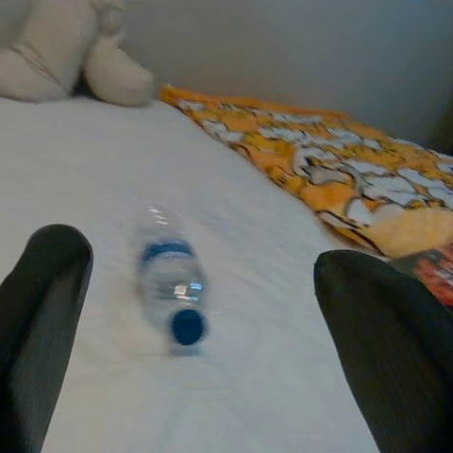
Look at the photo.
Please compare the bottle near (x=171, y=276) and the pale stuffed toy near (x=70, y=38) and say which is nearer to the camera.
bottle
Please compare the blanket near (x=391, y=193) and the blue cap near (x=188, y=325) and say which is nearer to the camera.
blue cap
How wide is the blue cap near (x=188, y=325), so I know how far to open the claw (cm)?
2.8
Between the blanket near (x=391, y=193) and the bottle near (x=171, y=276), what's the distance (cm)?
60.2
